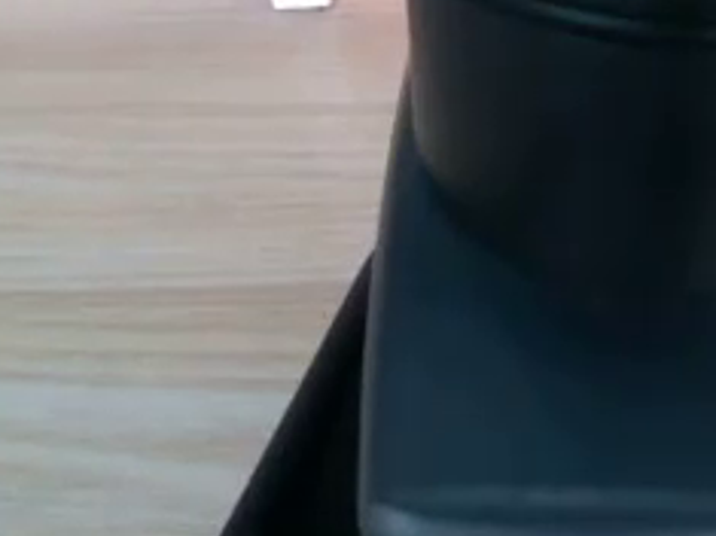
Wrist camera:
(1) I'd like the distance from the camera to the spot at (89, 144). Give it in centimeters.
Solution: 28.3
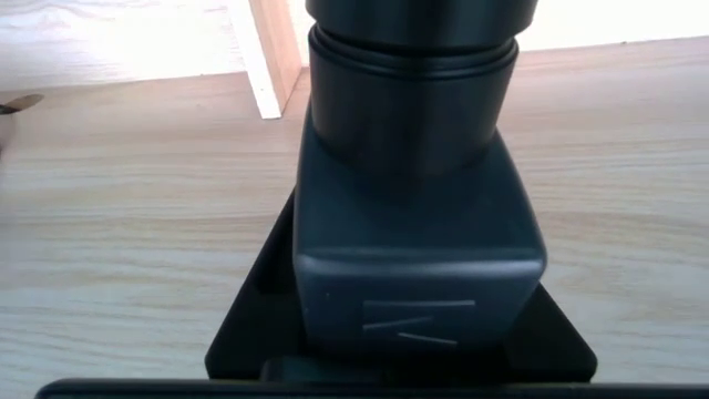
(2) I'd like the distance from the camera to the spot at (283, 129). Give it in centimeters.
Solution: 30.2
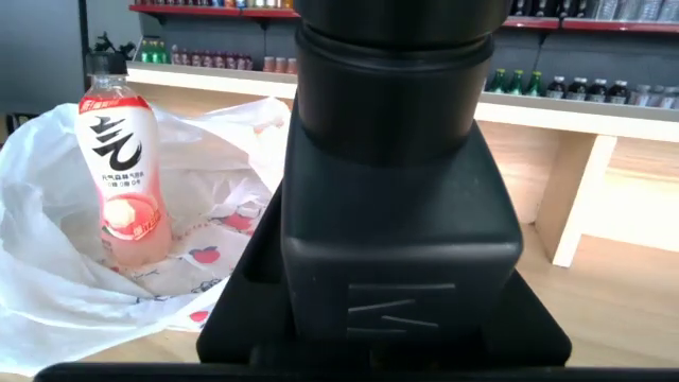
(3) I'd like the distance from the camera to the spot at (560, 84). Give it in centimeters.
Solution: 151.2
